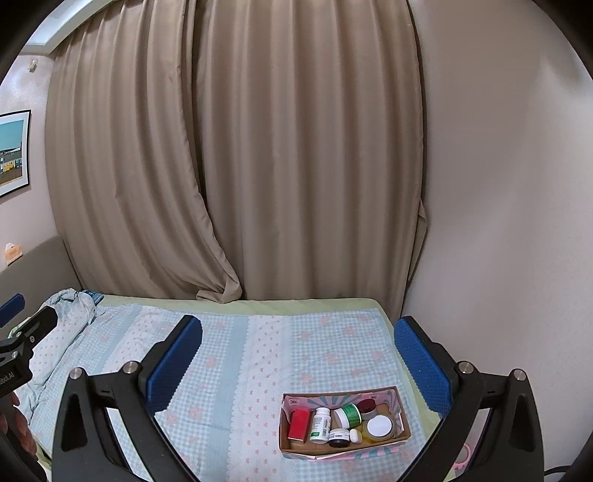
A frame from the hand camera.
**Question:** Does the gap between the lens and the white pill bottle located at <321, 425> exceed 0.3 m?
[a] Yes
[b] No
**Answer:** a

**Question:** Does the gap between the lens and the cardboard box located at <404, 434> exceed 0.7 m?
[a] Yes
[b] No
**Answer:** b

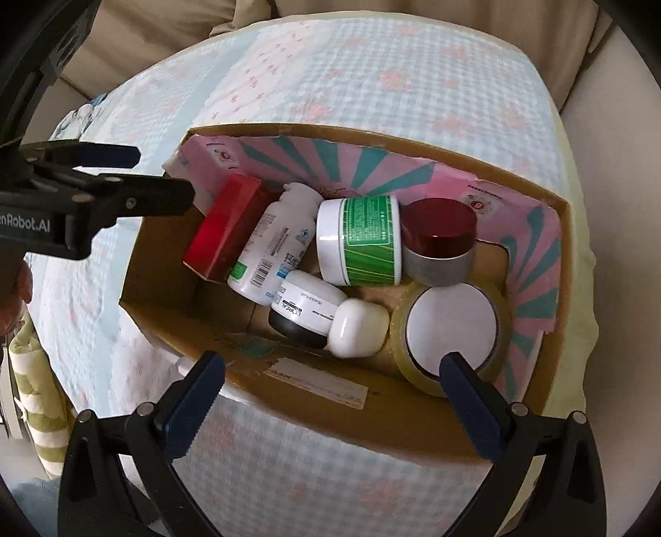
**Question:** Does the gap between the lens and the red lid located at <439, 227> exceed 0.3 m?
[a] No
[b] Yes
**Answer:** a

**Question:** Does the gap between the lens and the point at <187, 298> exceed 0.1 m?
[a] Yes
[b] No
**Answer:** a

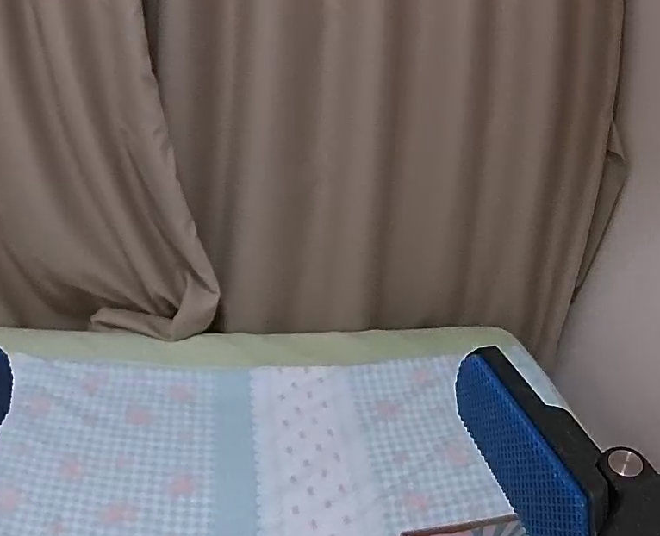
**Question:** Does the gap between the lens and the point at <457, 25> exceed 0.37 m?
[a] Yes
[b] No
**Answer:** a

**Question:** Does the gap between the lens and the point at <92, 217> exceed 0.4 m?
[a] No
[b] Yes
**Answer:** b

